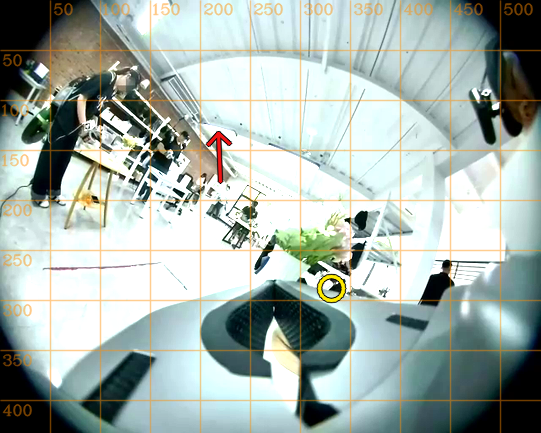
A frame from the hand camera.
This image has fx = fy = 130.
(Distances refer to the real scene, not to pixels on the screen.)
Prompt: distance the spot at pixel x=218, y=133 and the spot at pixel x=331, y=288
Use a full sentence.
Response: The estimated distance from the spot at pixel x=331, y=288 to the spot at pixel x=218, y=133 is 16.6 feet.

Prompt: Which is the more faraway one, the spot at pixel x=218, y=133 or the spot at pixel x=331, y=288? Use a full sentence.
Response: Of the spot at pixel x=218, y=133 and the spot at pixel x=331, y=288, the one sitting further away is the spot at pixel x=218, y=133.

